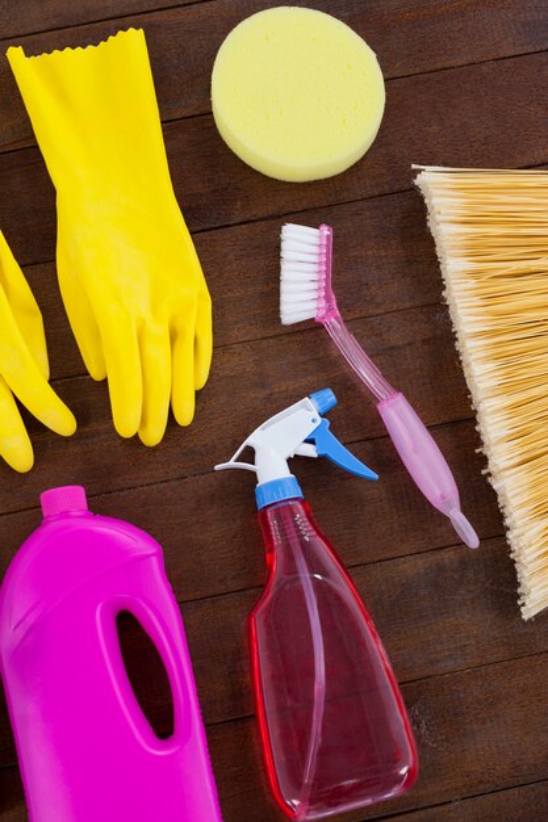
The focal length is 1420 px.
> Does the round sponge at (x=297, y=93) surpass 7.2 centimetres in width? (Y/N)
Y
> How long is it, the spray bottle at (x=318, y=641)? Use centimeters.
25.2
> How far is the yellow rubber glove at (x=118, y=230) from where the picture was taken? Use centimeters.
92.3
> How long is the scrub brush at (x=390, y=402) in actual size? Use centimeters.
24.6
